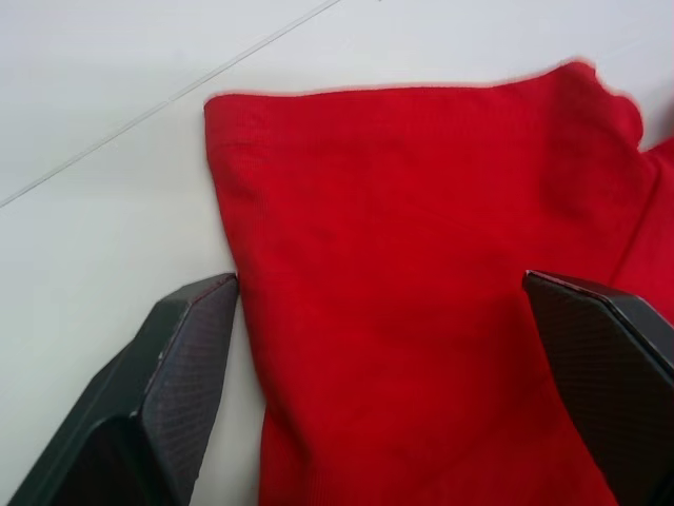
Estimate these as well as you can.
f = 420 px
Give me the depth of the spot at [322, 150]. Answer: 4.6 inches
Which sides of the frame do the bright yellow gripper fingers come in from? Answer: The fingers are dark, not yellow, and they come in from the lower left and lower right.
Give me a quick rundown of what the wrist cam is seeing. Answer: A piece of red fabric lies on a white surface, running off the bottom and right of the view. Two gripper fingers come in from the lower left and lower right, with the fabric between them. A thin straight line crosses the white surface at the upper left.
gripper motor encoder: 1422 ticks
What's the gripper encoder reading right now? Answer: 1422 ticks
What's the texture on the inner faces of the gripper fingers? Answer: They're covered in fine, closely spaced ridges.
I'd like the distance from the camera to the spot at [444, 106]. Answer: 5.0 inches
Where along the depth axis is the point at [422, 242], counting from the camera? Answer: 4.4 inches
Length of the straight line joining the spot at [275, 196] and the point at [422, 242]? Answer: 1.6 inches
